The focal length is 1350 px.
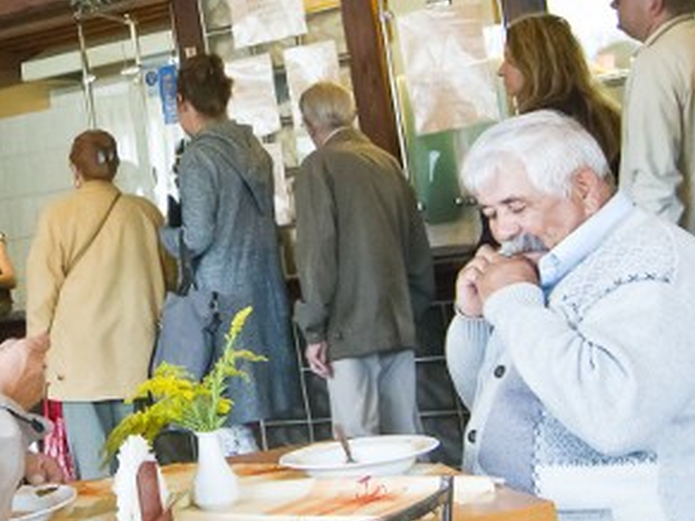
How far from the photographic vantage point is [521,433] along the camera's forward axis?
2.35 metres

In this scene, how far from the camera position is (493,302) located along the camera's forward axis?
2320mm

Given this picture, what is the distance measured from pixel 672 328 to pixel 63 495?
1.09m

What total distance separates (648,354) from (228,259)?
273 centimetres

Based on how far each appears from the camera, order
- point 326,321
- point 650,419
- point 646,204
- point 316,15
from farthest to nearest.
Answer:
point 316,15 > point 326,321 > point 646,204 > point 650,419

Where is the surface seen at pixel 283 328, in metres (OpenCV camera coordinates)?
(-0.23, 0.25, 4.87)

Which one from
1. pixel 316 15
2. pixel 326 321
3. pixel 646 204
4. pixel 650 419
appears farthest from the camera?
pixel 316 15

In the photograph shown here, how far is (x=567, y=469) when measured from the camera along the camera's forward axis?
2261 millimetres

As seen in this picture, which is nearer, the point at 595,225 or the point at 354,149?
the point at 595,225

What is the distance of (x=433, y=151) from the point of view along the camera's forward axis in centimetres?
552

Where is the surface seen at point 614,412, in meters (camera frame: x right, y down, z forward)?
(0.41, 0.24, 2.14)

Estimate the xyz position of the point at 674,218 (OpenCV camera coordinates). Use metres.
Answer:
(0.89, -0.11, 3.78)

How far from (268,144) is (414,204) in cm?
109

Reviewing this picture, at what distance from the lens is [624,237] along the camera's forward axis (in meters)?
2.30

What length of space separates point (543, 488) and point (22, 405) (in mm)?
875

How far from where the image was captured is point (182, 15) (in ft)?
19.1

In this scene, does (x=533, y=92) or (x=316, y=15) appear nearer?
(x=533, y=92)

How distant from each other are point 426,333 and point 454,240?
44cm

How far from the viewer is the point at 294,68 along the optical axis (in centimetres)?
562

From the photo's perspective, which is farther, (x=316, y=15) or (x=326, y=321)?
(x=316, y=15)

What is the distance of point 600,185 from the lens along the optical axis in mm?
2422

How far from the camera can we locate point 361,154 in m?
4.64

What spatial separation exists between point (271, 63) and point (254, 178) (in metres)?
1.07
